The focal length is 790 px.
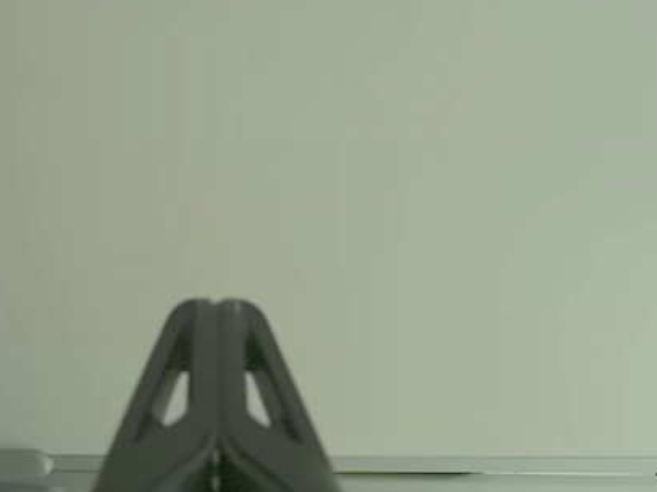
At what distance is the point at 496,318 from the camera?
0.808 meters

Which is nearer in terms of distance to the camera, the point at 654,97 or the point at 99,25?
the point at 99,25

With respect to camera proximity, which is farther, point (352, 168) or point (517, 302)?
point (517, 302)

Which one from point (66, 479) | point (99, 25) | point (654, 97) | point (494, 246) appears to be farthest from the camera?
point (66, 479)

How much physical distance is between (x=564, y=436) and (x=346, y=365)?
10.37 inches

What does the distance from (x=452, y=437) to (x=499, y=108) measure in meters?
0.389

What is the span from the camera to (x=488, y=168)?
71.4 centimetres

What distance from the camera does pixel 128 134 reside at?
2.192ft

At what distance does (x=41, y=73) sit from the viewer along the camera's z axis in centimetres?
63.2

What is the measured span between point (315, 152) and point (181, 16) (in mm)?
163

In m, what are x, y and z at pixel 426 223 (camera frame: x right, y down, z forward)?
(0.088, -0.021, 0.742)

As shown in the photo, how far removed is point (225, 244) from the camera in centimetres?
73.8

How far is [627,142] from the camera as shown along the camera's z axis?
0.710m

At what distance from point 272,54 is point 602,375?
486 mm

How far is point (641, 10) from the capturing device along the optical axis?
2.127ft

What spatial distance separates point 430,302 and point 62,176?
0.372m

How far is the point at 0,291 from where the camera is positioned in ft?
2.447

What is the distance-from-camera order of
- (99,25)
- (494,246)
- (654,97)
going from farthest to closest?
(494,246), (654,97), (99,25)

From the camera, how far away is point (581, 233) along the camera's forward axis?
76.0 cm

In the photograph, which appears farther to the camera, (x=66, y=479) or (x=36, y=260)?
(x=66, y=479)

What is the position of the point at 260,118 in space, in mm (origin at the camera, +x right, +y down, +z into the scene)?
(-57, -109, 671)

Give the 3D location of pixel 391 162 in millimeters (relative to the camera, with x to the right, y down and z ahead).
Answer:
(53, -73, 705)

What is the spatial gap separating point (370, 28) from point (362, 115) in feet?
0.243
